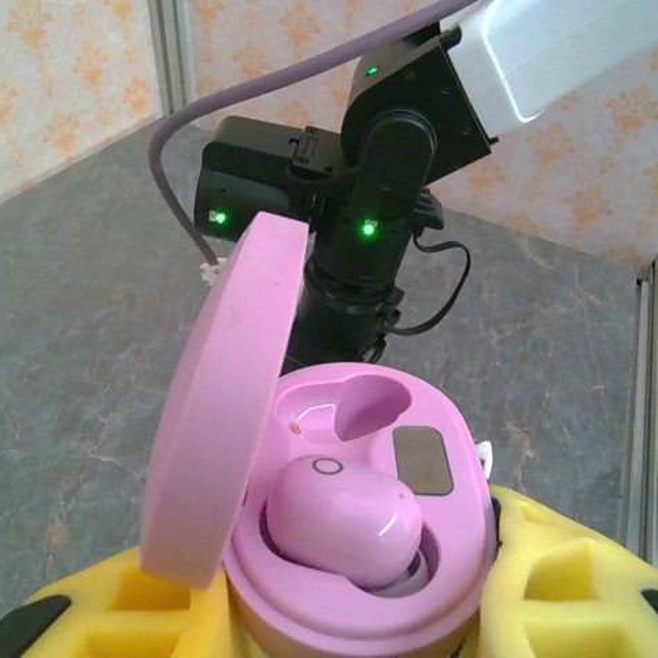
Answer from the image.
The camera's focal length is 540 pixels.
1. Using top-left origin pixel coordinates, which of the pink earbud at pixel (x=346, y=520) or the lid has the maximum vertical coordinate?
the pink earbud
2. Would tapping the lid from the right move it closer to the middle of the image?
no
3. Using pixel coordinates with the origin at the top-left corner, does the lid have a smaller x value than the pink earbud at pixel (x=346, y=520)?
yes
